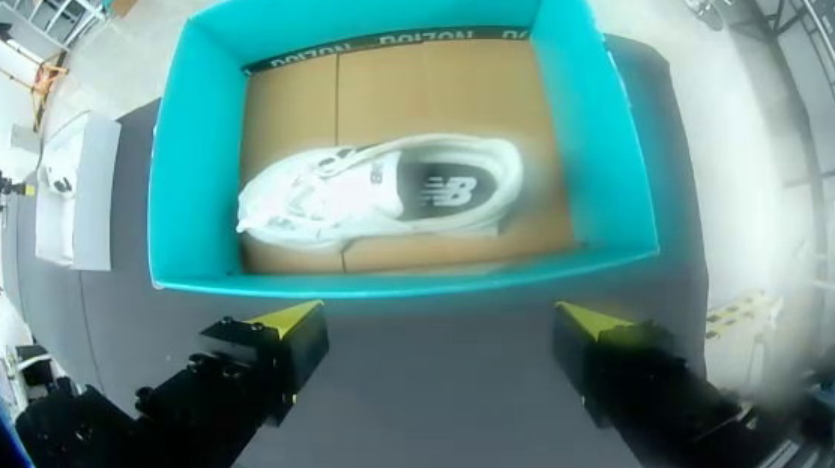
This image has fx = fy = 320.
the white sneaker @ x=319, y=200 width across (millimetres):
71
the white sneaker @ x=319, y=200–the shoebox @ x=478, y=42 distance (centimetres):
27.0
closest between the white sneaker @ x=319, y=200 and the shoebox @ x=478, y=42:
white sneaker
